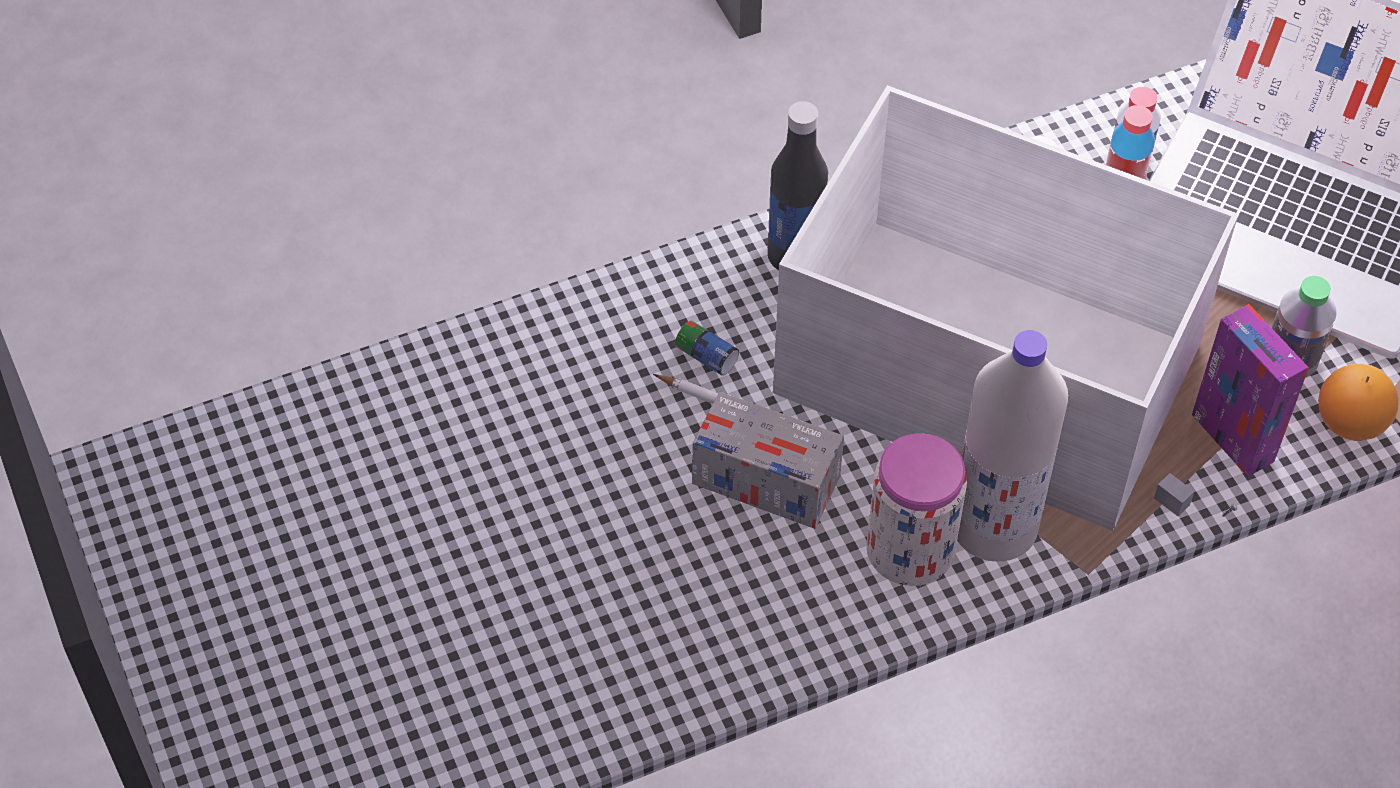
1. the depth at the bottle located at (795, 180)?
Roughly 2.50 m from the viewpoint.
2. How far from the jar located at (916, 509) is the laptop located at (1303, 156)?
Close to 0.73 m.
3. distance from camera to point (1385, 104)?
About 2.65 m from the camera.
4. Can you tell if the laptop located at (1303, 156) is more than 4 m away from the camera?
no
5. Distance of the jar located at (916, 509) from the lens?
Maybe 2.29 m.
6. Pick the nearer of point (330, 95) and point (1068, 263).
Point (1068, 263) is nearer the lens.
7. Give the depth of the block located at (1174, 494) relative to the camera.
Approximately 2.43 m.
